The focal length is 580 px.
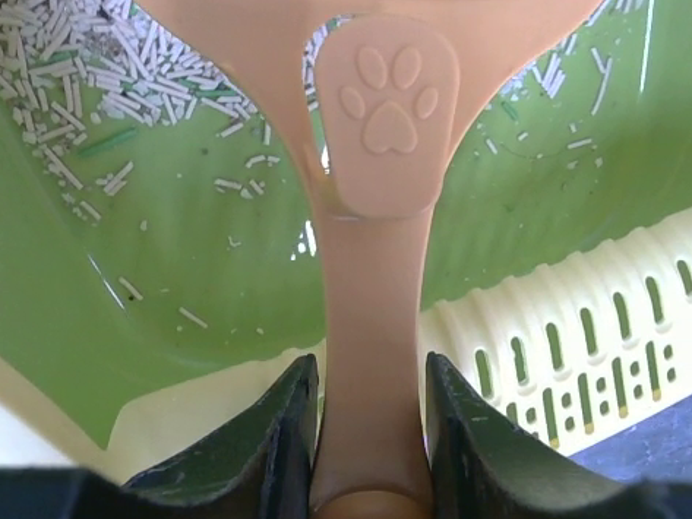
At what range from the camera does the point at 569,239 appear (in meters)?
0.259

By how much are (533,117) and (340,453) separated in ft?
0.549

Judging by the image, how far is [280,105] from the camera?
10.3 cm

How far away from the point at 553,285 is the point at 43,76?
165 millimetres

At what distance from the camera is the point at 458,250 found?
246mm

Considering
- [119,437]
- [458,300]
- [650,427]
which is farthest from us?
[650,427]

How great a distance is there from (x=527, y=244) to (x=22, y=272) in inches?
7.76

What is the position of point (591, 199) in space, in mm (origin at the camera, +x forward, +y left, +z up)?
(253, -111, 27)

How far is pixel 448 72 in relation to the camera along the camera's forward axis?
0.311ft

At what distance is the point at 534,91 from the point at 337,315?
0.156 m

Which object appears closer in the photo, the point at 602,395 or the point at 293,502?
the point at 293,502

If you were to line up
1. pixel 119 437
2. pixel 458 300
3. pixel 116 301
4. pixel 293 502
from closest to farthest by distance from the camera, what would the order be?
pixel 293 502 → pixel 119 437 → pixel 458 300 → pixel 116 301

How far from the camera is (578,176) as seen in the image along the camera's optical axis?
246 millimetres

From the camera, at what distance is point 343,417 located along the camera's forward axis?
0.113 meters

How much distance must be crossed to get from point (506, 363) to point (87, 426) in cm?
11.3

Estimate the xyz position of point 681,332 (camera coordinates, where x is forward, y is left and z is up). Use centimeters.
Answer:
(17.7, -10.8, -2.3)

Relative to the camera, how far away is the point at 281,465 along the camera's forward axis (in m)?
0.087

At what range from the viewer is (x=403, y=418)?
11.3 centimetres

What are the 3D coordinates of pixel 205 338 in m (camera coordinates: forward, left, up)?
(0.229, 0.055, -0.031)

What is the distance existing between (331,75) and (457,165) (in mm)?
142

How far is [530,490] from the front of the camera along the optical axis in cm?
6.8

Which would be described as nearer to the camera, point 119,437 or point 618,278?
point 119,437

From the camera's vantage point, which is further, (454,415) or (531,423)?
(531,423)
